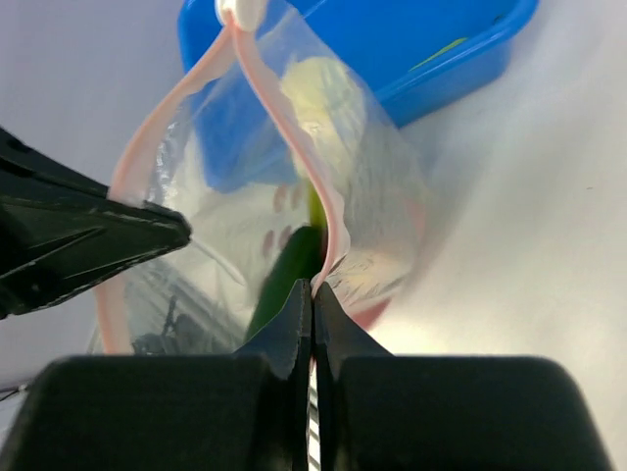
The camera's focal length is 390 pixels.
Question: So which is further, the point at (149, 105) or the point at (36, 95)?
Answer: point at (149, 105)

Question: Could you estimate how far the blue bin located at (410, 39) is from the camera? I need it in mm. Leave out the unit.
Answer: 488

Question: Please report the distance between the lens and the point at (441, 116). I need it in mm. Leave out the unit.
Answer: 459

